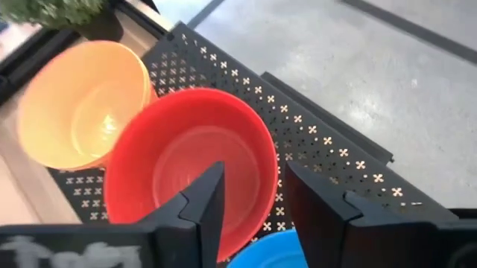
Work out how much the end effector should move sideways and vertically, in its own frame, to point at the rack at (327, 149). The in-plane displacement from the gripper axis to the rack at (327, 149) amounts to 0.066 m right and 0.030 m down.
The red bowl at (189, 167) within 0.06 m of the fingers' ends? No
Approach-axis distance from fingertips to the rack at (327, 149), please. Roughly 0.093 m ahead of the tips.
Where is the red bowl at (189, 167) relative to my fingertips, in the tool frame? It's 0.052 m left, 0.047 m down and 0.091 m forward in the gripper's frame.
